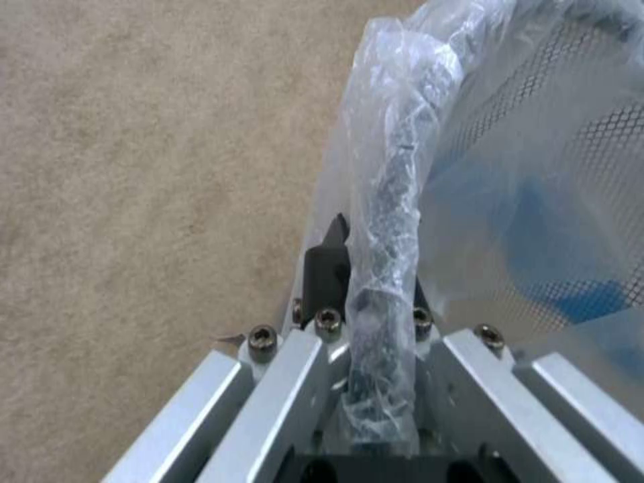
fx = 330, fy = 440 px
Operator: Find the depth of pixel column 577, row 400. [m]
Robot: 0.07 m
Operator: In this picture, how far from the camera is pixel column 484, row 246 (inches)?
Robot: 8 in
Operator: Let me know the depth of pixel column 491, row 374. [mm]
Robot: 77 mm
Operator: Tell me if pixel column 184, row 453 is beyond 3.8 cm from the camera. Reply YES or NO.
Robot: YES
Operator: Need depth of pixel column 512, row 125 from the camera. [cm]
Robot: 16 cm
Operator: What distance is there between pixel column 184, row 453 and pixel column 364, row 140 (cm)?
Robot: 9 cm
